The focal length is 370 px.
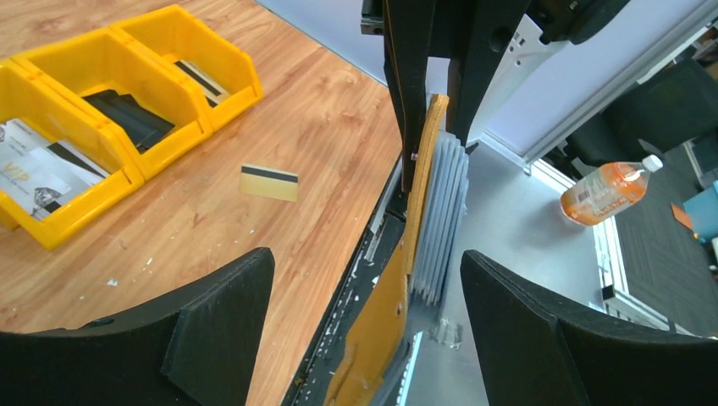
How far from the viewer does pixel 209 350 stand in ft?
0.292

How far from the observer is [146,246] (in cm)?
42.5

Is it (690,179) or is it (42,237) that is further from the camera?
(690,179)

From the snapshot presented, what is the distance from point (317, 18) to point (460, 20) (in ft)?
2.593

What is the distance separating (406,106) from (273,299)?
36.1 cm

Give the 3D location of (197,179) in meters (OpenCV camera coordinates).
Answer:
(-0.230, -0.037, 0.499)

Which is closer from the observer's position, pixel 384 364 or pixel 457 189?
pixel 457 189

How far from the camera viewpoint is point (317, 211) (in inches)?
21.94

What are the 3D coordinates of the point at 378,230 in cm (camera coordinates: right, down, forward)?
(2.1, 3.8, 59.1)

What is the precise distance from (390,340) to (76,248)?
41.1cm

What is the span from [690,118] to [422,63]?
8.489ft

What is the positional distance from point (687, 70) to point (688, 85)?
5.16 inches

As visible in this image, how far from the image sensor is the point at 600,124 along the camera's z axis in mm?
2349

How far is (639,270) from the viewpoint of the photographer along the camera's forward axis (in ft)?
8.034

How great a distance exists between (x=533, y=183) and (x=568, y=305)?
0.866 m

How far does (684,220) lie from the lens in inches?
126.07

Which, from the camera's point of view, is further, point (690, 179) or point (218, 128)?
point (690, 179)

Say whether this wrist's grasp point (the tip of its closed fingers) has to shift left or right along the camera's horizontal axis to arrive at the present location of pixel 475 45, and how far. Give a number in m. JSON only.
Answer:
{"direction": "right", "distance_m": 0.044}

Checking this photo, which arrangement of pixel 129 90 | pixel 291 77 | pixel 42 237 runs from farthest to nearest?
pixel 291 77 → pixel 129 90 → pixel 42 237

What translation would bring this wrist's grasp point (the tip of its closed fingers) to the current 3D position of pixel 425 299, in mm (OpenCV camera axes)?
(22, 14, -20)

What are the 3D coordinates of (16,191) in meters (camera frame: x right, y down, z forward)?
(-0.372, -0.016, 0.385)

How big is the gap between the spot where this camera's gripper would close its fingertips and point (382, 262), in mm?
415

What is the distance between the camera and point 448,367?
51.1cm

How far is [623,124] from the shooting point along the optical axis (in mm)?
2262

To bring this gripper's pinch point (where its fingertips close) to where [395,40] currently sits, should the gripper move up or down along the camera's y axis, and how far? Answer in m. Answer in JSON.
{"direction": "up", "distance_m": 0.085}

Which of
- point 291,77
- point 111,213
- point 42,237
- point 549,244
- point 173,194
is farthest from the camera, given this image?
point 549,244

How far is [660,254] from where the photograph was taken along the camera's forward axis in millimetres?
2690
